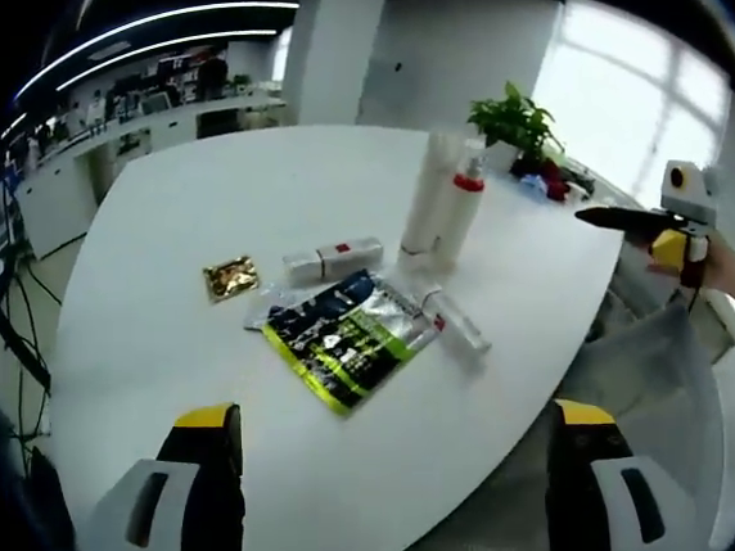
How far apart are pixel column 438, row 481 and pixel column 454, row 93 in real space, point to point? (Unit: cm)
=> 294.8
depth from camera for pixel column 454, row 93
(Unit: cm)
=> 218.1
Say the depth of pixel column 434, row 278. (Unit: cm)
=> 34.9
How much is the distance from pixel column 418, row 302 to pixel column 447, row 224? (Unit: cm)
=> 10.9
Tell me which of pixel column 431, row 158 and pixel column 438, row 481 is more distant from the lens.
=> pixel column 431, row 158
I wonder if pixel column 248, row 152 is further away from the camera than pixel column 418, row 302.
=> yes
